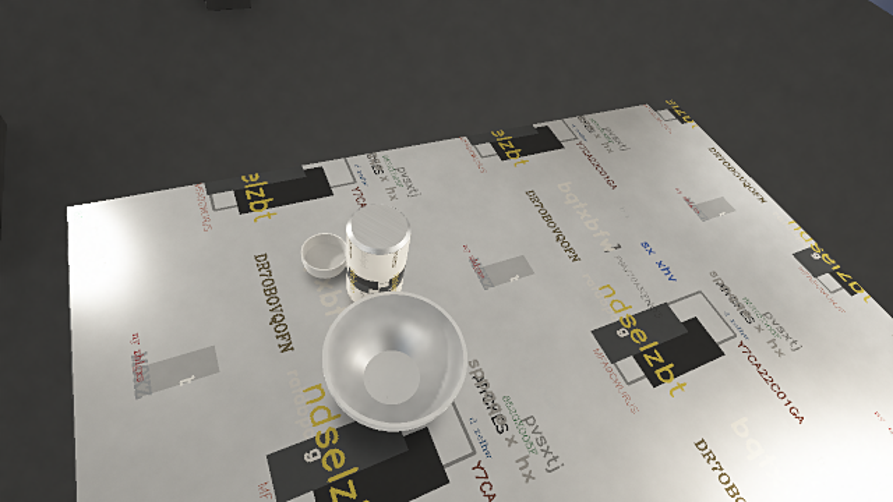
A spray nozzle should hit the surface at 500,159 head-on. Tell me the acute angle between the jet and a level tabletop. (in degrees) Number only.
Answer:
90
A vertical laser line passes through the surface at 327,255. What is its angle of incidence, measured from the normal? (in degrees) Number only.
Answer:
0
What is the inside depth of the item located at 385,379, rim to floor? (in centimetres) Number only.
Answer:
6.2
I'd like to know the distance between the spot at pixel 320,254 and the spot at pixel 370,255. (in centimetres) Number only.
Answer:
14.6
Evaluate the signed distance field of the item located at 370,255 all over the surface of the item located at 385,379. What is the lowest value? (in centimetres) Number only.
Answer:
1.2
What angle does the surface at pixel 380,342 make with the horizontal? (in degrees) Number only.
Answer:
38
